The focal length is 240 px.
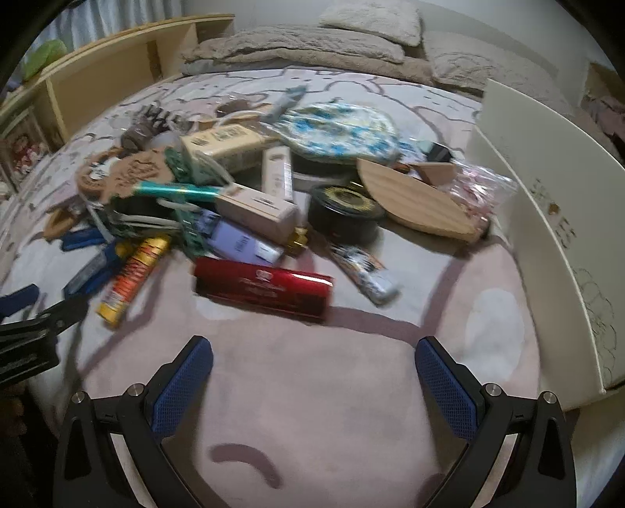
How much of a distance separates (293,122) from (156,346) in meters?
0.202

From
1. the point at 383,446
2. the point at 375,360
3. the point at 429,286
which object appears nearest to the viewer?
the point at 383,446

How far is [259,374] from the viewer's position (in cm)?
10.4

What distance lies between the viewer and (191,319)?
120 millimetres

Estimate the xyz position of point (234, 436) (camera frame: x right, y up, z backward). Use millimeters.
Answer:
(-36, -74, -84)

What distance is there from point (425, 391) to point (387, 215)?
4.60 inches

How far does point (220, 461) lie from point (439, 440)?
0.099 m

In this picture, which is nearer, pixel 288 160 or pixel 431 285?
pixel 431 285

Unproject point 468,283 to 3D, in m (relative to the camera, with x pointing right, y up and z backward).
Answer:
(0.097, -0.009, -0.131)

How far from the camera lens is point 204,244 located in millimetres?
150

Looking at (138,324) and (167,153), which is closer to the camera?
(138,324)

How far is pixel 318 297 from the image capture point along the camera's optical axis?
0.119 meters

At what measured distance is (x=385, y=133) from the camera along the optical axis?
0.575 feet

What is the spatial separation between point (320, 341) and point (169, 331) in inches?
3.31

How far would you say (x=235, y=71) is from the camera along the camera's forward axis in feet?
1.913

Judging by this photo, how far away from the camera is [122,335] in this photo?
0.357ft

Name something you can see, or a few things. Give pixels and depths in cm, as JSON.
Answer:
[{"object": "red box", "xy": [263, 290], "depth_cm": 12.3}]

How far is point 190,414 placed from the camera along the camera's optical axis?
8.8 centimetres
